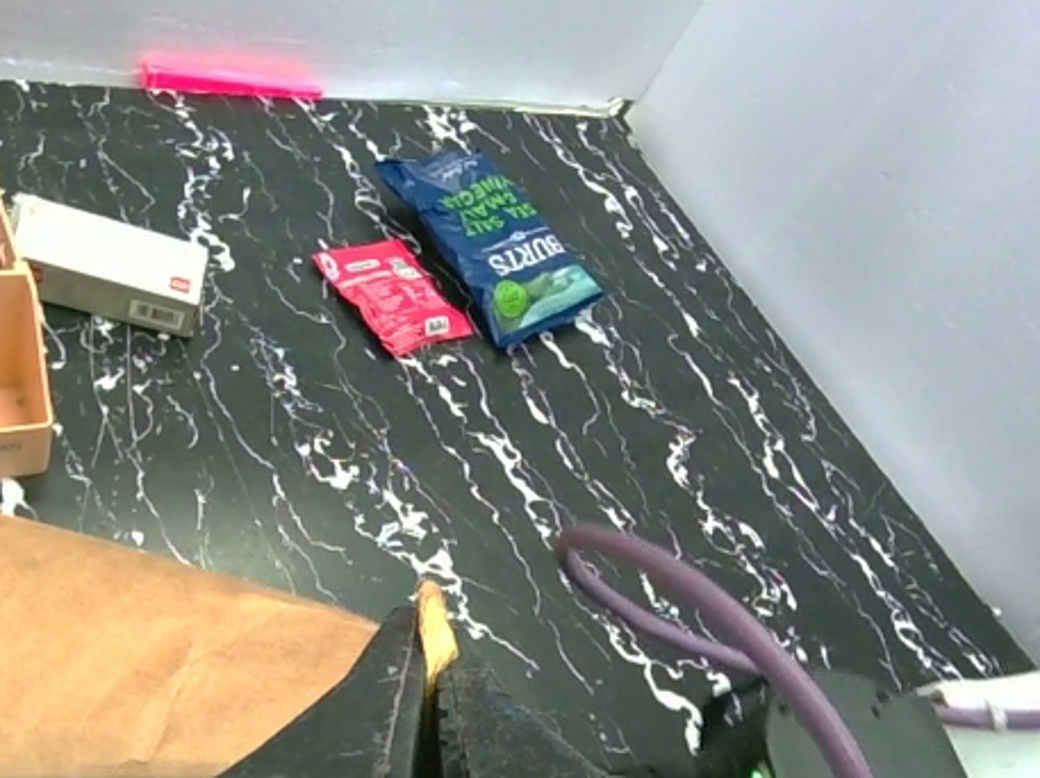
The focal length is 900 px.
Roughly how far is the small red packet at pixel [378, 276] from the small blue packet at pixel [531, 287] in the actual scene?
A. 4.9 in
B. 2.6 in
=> A.
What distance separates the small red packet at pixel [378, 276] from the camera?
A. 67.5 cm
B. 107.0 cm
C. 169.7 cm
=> A.
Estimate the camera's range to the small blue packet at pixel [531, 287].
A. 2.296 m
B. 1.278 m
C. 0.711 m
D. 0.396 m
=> C.
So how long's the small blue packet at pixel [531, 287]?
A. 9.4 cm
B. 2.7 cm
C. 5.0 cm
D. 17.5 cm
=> D.
